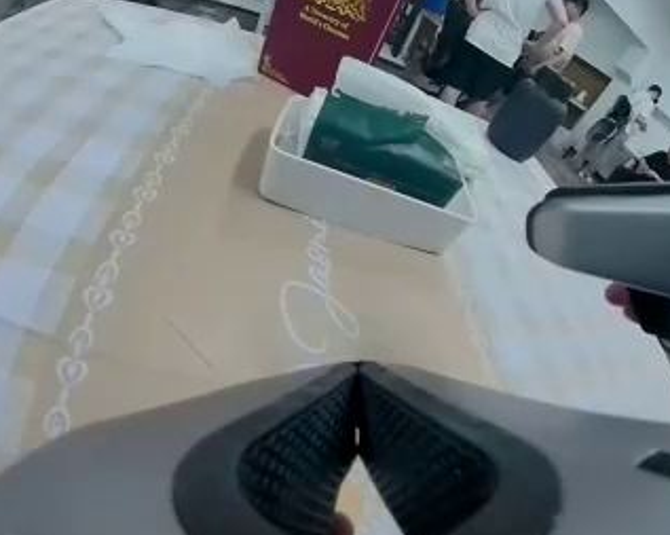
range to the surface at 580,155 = 131.1 inches
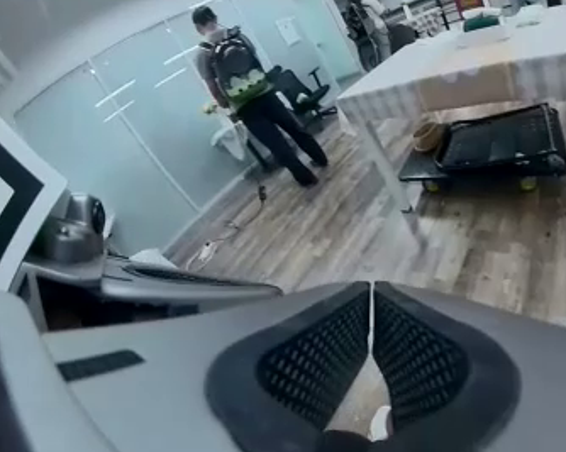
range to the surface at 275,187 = 112.7 inches
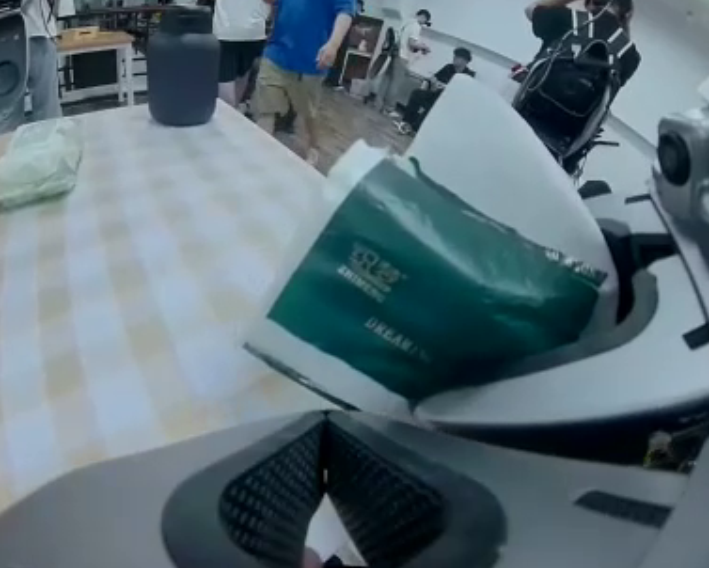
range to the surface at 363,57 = 164.1 inches
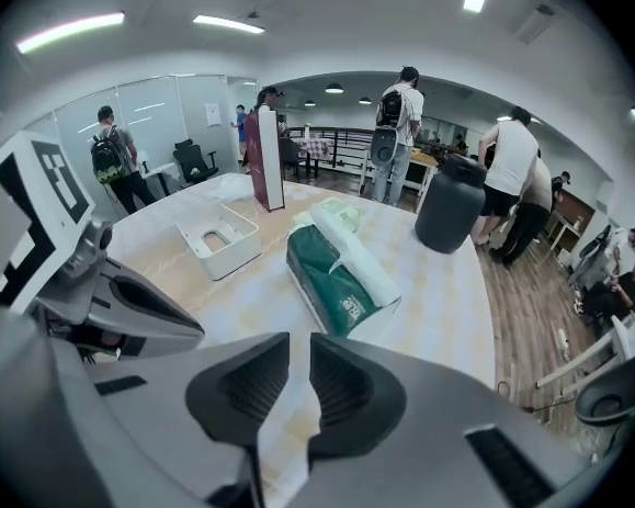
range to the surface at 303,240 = 8.8 inches
